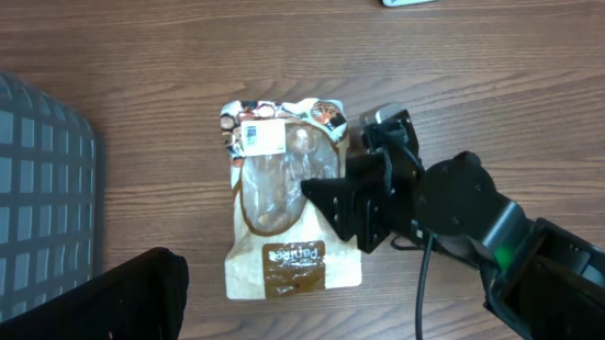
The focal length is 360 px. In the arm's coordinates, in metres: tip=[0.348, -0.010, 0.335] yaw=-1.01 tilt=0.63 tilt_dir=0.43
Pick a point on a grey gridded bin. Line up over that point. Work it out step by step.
Grey gridded bin: at (52, 151)
Where the gripper would land: (326, 217)
Offset right in the picture: about -0.248 m
Offset up in the picture: about 0.060 m
Picture right, in the arm's axes = (cos(yaw), sin(yaw)) = (cos(-1.01), sin(-1.01)) = (0.532, -0.847)
Picture up, in the arm's axes = (-sin(yaw), cos(yaw)) = (0.847, 0.532)
Move = offset right * picture right + offset up * picture up = -0.248 * (0.532, -0.847) + 0.060 * (0.847, 0.532) = (-0.081, 0.242) m
Goal = tip + move = (0.348, -0.010) + (-0.081, 0.242) = (0.267, 0.232) m
Length of the move = sqrt((-0.081)^2 + 0.242^2) = 0.255 m
Already lined up (within 0.02 m)? 0.255 >= 0.02, so no
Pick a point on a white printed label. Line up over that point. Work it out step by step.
White printed label: at (261, 132)
Where the gripper would land: (326, 217)
Offset right in the picture: about -0.078 m
Offset up in the picture: about 0.098 m
Picture right, in the arm's axes = (cos(yaw), sin(yaw)) = (cos(-1.01), sin(-1.01)) = (0.532, -0.847)
Picture up, in the arm's axes = (-sin(yaw), cos(yaw)) = (0.847, 0.532)
Move = offset right * picture right + offset up * picture up = -0.078 * (0.532, -0.847) + 0.098 * (0.847, 0.532) = (0.042, 0.118) m
Goal = tip + move = (0.348, -0.010) + (0.042, 0.118) = (0.390, 0.108) m
Length of the move = sqrt(0.042^2 + 0.118^2) = 0.125 m
Already lined up (within 0.02 m)? 0.125 >= 0.02, so no
